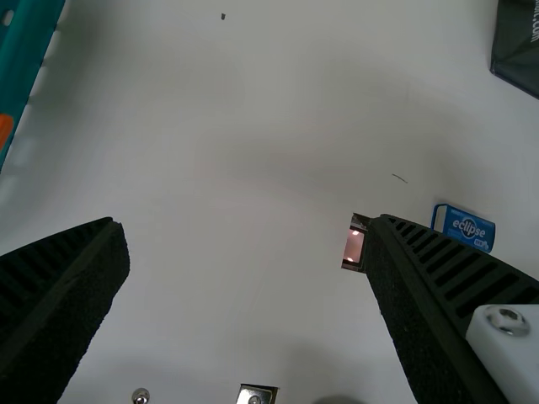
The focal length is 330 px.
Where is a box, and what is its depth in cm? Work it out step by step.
Location: (471, 230)
Edge pixels: (433, 213), (493, 239)
Size in pixels = sqrt((493 - 433)^2 + (239 - 213)^2) = 65 px
True size: about 7.7 cm
Depth = focal length * true size / size in pixels = 330 * 7.7 / 65 = 39.1 cm
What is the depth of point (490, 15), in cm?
45.4
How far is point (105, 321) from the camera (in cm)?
26.4
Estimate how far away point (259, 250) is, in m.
0.313
